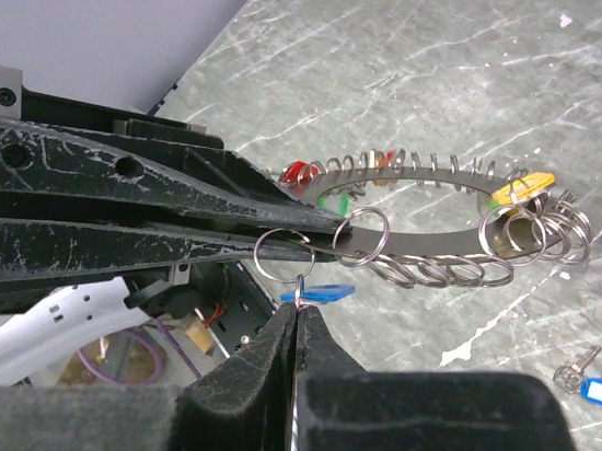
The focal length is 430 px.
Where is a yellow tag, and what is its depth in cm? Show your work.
Pixel: (529, 186)
Opposite edges: (494, 201), (554, 176)
Size in pixels = sqrt((554 - 494)**2 + (201 - 176)**2) = 65 px
Real size ~ 2.3 cm
Distance = focal length * real size / size in pixels = 430 * 2.3 / 65 = 15.2 cm
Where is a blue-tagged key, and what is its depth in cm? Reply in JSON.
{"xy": [599, 391], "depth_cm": 40.1}
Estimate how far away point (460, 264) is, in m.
0.15
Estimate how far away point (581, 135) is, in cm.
42.4
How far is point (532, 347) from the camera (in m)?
0.43
